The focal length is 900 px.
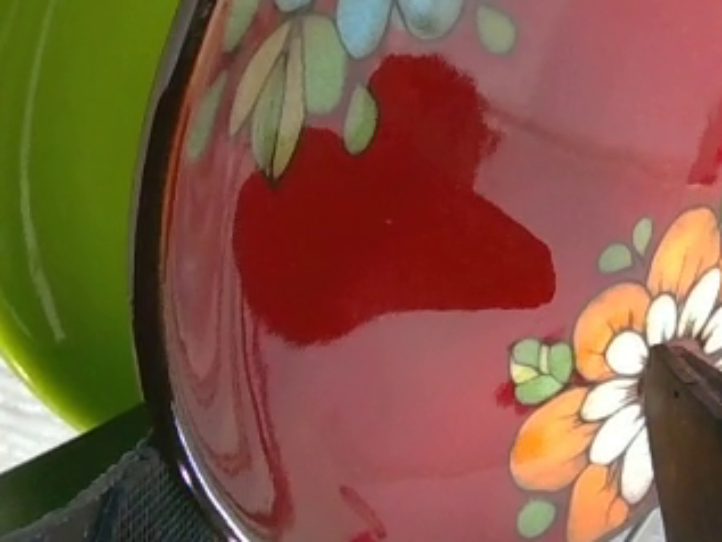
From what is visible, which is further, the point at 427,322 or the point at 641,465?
the point at 641,465

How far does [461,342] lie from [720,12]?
70 mm

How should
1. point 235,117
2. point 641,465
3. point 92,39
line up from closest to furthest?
1. point 235,117
2. point 92,39
3. point 641,465

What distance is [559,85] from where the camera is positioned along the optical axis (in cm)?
13.6

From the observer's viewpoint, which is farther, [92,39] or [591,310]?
[591,310]

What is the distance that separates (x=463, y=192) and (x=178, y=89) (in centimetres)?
6.1

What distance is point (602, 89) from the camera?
14.1 cm

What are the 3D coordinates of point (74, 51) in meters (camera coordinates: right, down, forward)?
(-0.036, -0.028, 0.118)

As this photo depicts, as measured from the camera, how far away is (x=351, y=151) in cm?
11.6

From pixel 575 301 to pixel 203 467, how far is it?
0.073 m

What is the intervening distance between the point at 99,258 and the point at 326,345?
3.4cm

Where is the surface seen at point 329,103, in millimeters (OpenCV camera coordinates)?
(-4, -20, 109)

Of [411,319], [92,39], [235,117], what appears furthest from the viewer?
[411,319]

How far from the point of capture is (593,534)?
0.169m

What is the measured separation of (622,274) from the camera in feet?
0.515

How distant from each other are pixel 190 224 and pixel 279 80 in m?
0.019

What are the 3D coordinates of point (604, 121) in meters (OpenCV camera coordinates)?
(0.040, -0.025, 0.144)

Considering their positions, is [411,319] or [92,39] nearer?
[92,39]

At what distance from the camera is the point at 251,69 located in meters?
0.094

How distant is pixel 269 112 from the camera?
0.331 ft

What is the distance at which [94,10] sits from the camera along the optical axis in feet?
0.381

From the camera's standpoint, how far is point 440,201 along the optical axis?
0.132 m

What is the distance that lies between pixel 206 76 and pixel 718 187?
0.109 metres
